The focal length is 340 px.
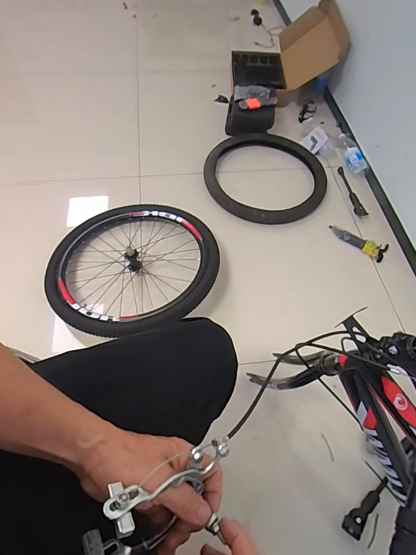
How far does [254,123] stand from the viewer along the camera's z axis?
1.362 metres

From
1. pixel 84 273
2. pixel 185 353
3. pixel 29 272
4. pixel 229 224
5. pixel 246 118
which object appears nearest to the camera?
pixel 185 353

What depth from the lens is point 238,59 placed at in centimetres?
158.3

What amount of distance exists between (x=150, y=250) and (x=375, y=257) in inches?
29.47

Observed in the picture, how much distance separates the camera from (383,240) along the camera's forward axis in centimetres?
116.7

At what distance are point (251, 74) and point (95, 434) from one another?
5.609 feet

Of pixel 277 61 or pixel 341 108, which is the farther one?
pixel 277 61

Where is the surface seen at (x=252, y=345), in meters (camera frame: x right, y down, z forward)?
(0.129, 0.198, 0.987)

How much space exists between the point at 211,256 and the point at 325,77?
3.246 feet

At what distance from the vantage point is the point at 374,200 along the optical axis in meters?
1.253

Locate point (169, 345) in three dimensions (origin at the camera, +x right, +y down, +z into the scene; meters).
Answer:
(-0.055, 0.096, 0.476)

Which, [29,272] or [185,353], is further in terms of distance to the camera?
[29,272]

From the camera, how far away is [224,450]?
1.060ft

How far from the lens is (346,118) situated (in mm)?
1378

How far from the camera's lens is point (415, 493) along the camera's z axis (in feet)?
1.227

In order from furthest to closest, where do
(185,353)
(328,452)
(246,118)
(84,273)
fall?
(246,118) > (84,273) > (328,452) > (185,353)

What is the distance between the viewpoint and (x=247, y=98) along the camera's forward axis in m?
1.342

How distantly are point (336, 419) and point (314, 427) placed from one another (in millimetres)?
62

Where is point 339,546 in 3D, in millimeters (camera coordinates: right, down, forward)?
(293, 601, 753)

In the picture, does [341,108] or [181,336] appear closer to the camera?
[181,336]

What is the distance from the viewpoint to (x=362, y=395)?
22.14 inches

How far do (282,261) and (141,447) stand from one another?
87.4 centimetres

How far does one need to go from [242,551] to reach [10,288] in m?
1.574
